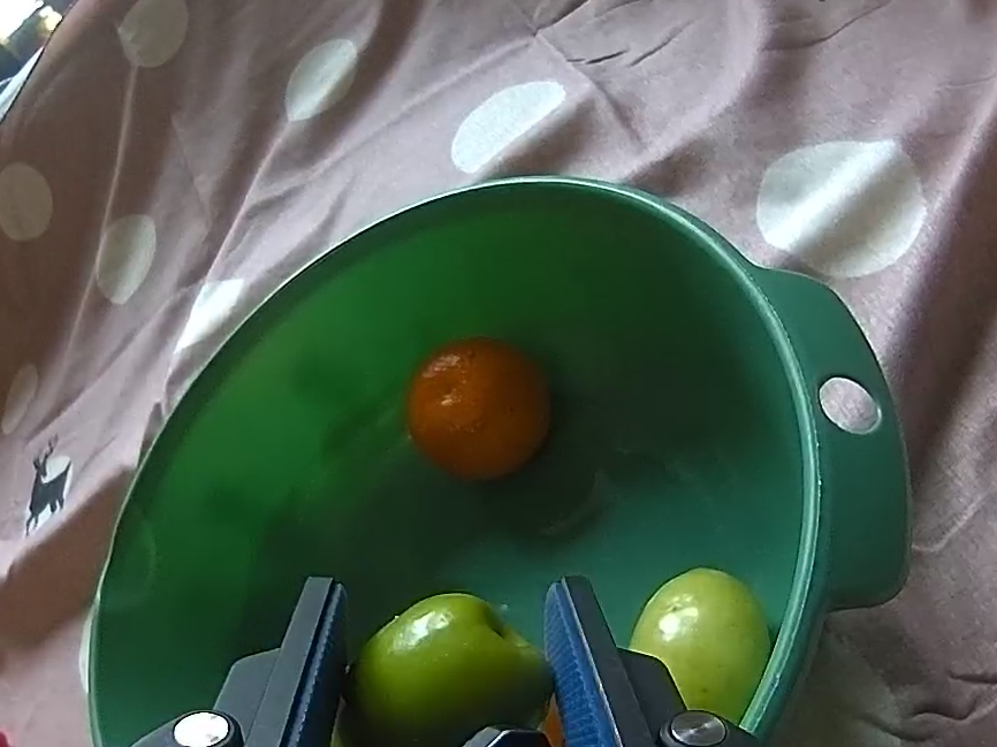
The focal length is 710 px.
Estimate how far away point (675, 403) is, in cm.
19.4
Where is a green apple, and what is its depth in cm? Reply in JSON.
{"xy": [447, 671], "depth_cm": 10.0}
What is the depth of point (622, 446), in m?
0.212
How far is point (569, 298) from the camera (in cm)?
20.4
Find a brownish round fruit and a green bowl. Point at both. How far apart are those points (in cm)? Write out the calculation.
Brownish round fruit: pixel (479, 406), depth ≈ 21.2 cm
Green bowl: pixel (690, 448), depth ≈ 19.2 cm
Gap in the image plane ≈ 6.0 cm
Depth gap = 21.2 − 19.2 = 2.0 cm
Total distance = √(gap in the image plane² + depth gap²) = √(6.0² + 2.0²) = 6.3 cm
